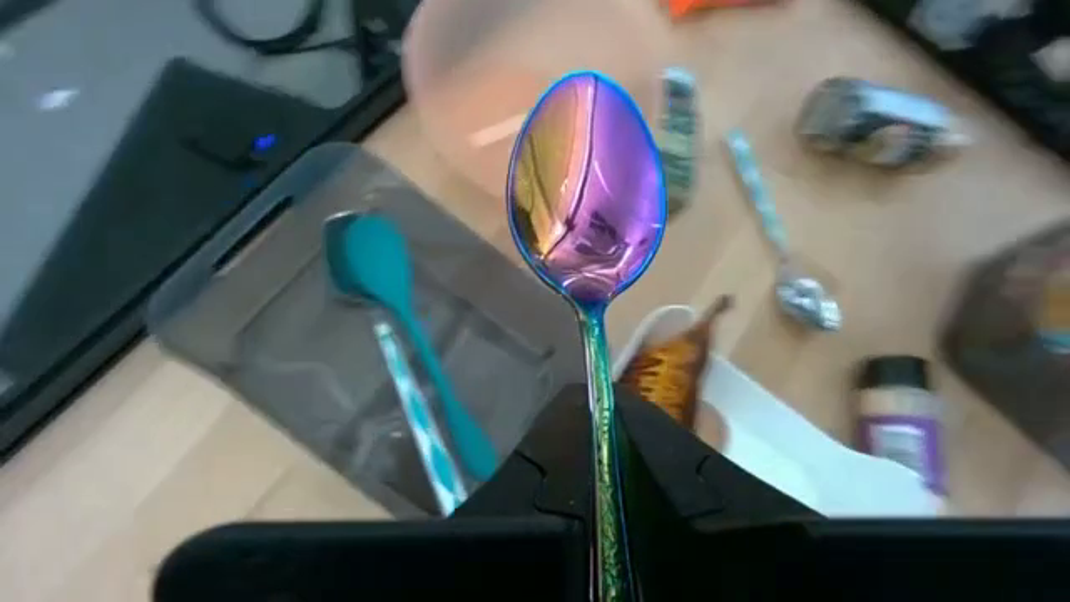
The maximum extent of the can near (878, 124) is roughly 12.8cm.
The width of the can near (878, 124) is 5.6cm.
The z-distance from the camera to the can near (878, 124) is 42.1cm.
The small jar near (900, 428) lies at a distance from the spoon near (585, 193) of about 35.8cm.
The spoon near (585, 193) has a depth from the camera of 11.0cm.
